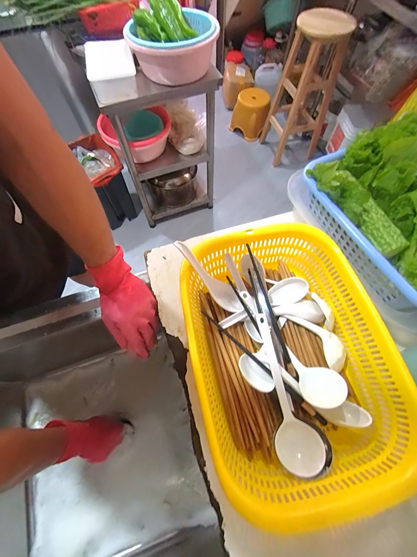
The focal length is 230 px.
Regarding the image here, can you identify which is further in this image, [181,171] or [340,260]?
[181,171]

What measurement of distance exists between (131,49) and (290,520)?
1221mm

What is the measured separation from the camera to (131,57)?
782mm

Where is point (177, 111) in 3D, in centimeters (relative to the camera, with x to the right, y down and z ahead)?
(-14.8, -78.6, 108.8)

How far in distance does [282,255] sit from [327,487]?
333mm

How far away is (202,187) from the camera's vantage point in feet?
4.496

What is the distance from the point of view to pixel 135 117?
1.151 meters

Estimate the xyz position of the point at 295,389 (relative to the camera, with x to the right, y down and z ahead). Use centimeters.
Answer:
(12.7, 16.2, 33.7)

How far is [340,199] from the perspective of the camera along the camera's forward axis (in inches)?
15.71

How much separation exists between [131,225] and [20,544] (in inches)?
52.12

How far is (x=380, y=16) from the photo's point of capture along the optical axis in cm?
113.0

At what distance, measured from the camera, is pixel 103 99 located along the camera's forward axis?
79.3cm

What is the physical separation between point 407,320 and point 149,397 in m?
0.605

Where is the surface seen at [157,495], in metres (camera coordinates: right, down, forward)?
(-0.120, 0.515, 0.547)

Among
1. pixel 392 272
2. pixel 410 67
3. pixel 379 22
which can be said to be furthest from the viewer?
pixel 379 22

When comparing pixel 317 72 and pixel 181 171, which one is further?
pixel 317 72

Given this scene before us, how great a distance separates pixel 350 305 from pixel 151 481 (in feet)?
2.002

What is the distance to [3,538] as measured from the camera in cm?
47.6

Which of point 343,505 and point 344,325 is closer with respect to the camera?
point 343,505

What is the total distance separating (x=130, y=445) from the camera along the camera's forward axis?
0.591m

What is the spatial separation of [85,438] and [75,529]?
0.231 m

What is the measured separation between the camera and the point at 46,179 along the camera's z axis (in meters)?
0.254

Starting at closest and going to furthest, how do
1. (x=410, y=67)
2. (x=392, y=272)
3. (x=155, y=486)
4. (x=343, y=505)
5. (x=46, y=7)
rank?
(x=343, y=505) < (x=392, y=272) < (x=155, y=486) < (x=46, y=7) < (x=410, y=67)
